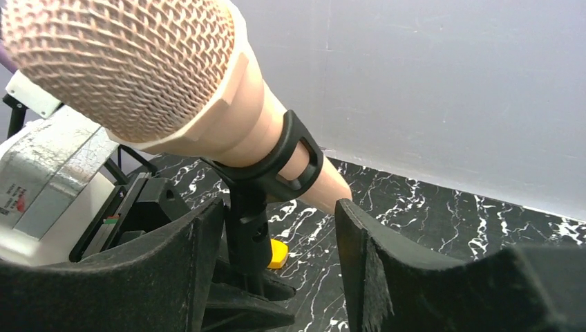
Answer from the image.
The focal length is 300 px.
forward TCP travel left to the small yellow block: 13 centimetres.
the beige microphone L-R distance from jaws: 2 centimetres to the left.
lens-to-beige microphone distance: 6 centimetres.
